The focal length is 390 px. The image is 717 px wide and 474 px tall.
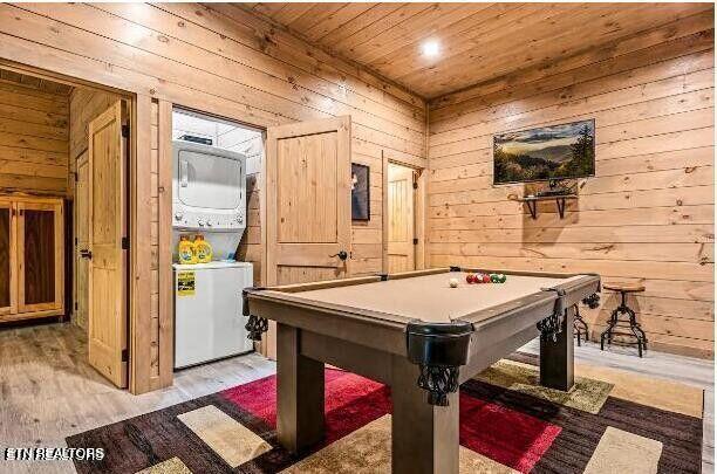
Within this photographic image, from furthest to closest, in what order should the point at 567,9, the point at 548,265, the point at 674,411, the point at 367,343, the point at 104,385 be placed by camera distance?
the point at 548,265 > the point at 567,9 > the point at 104,385 > the point at 674,411 > the point at 367,343

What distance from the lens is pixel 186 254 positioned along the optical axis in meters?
3.37

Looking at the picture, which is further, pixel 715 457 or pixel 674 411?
pixel 674 411

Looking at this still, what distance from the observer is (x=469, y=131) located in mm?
4824

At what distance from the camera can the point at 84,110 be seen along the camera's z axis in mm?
4438

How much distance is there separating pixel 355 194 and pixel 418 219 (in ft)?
4.15

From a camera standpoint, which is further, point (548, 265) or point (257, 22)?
point (548, 265)

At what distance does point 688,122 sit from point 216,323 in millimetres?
4473

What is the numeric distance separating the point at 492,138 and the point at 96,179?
407cm

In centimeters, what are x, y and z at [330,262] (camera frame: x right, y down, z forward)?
(-22, 21, 315)

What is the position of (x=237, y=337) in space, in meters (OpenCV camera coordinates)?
(-1.07, 0.89, 3.41)

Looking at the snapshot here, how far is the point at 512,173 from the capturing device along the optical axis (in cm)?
435

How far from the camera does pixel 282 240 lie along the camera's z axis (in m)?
3.33

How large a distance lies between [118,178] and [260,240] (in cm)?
127

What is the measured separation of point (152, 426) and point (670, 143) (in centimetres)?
458

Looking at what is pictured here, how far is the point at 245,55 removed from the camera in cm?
322

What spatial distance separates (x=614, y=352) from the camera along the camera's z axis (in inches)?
138

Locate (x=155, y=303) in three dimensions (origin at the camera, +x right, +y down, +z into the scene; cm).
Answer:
(-144, 47, 273)

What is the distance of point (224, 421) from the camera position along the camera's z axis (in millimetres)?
2152

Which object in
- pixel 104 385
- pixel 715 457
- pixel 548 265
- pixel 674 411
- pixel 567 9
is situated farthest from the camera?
pixel 548 265

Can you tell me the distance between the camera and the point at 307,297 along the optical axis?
5.96 feet

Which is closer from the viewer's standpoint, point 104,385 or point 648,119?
point 104,385

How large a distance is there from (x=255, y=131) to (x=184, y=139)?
2.06 feet
